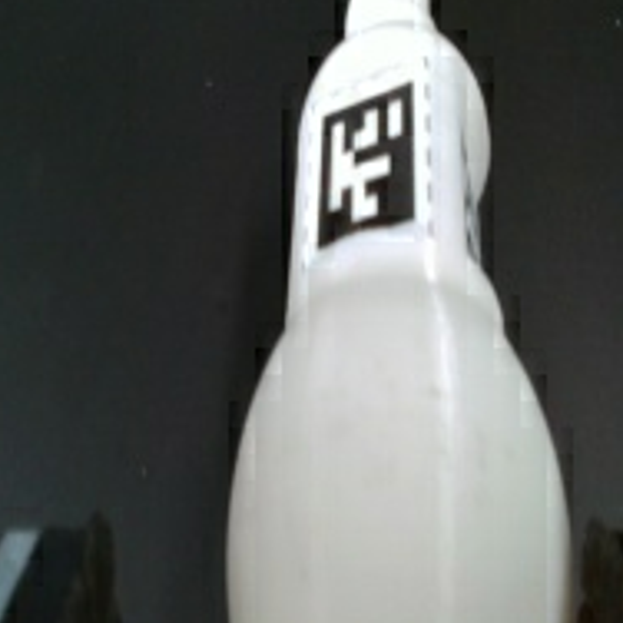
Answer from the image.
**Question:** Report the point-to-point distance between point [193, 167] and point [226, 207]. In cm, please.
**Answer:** approx. 1.3 cm

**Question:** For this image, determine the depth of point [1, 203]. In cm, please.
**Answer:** approx. 15.6 cm

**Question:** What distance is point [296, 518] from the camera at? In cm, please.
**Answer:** approx. 6.5 cm

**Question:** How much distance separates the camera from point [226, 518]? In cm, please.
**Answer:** approx. 13.1 cm

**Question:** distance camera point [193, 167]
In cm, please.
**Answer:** approx. 15.5 cm

